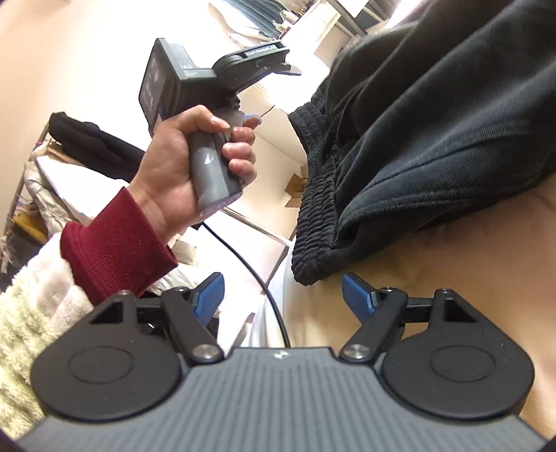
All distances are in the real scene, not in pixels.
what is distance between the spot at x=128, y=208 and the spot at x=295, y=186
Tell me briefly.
~55.4 inches
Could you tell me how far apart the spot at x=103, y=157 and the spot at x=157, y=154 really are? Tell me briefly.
Estimated: 26.9 inches.
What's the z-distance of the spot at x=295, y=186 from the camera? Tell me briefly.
Approximately 62.0 inches.
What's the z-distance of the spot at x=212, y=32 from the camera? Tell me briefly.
Roughly 50.0 inches from the viewpoint.
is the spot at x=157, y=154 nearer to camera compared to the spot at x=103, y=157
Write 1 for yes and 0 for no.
1
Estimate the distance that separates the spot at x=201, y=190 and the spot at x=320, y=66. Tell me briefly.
Roughly 47.3 inches in a straight line.
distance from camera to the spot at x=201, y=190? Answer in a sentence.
The spot at x=201, y=190 sits about 8.9 inches away.
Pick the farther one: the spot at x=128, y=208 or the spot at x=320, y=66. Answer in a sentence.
It's the spot at x=320, y=66.
